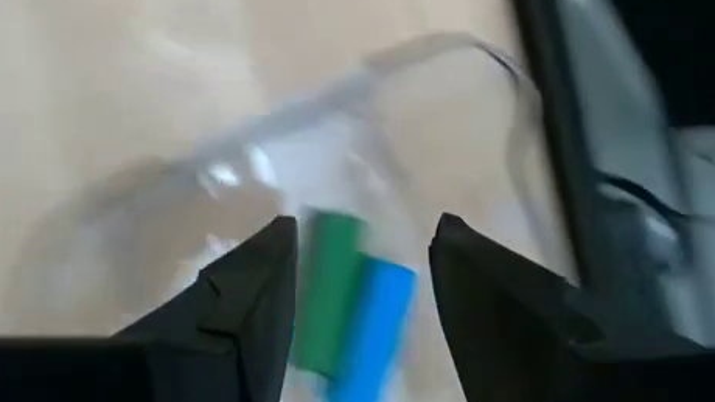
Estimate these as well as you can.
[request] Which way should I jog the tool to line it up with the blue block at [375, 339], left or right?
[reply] right
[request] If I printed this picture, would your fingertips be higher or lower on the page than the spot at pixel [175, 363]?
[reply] higher
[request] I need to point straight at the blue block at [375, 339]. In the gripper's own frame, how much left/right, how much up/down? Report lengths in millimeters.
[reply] right: 14 mm, down: 116 mm
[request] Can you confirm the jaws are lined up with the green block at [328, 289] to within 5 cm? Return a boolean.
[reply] false
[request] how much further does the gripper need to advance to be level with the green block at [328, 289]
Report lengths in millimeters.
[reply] approximately 109 mm
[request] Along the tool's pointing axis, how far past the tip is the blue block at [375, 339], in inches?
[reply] approximately 3.9 in
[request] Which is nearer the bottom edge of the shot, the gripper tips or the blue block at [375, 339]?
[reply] the blue block at [375, 339]
